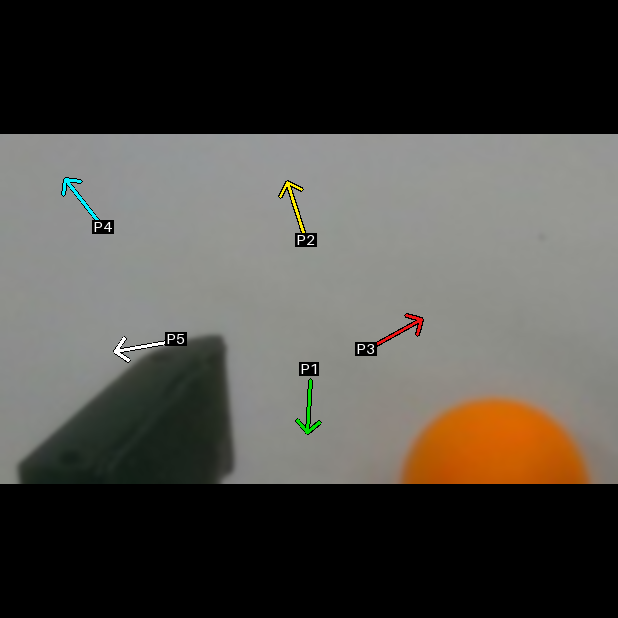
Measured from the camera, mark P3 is 0.189 m away.
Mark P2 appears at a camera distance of 0.232 m.
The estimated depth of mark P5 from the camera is 0.192 m.
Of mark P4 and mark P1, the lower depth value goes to mark P1.
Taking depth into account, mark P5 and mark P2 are 0.085 m apart.
